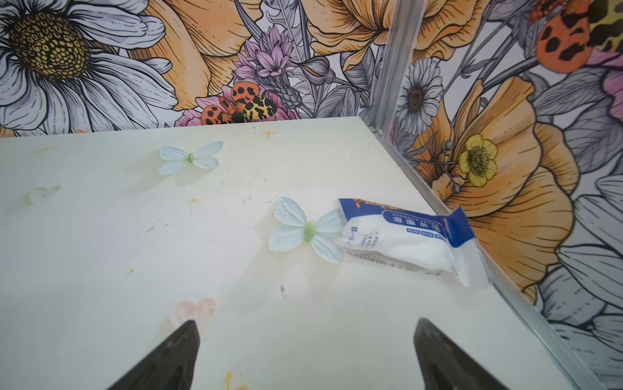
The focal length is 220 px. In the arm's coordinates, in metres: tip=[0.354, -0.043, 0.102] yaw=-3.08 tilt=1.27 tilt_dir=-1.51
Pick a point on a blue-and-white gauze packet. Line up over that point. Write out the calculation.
Blue-and-white gauze packet: at (411, 236)
Where the gripper would land: (305, 376)
Gap right in the picture: about 0.098 m
Gap up in the picture: about 0.095 m
Picture right, in the arm's axes = (cos(yaw), sin(yaw)) = (cos(-3.08), sin(-3.08)) = (-0.998, -0.062)
Picture up, in the arm's axes = (-sin(yaw), cos(yaw)) = (0.062, -0.998)
Move = gap right * picture right + gap up * picture up = 0.098 * (-0.998, -0.062) + 0.095 * (0.062, -0.998) = (-0.092, -0.101) m
Goal = tip + move = (0.354, -0.043) + (-0.092, -0.101) = (0.262, -0.144) m
Distance to move = sqrt((-0.092)^2 + (-0.101)^2) = 0.137 m
Lined up before moving (within 0.02 m)? 0.137 >= 0.02, so no
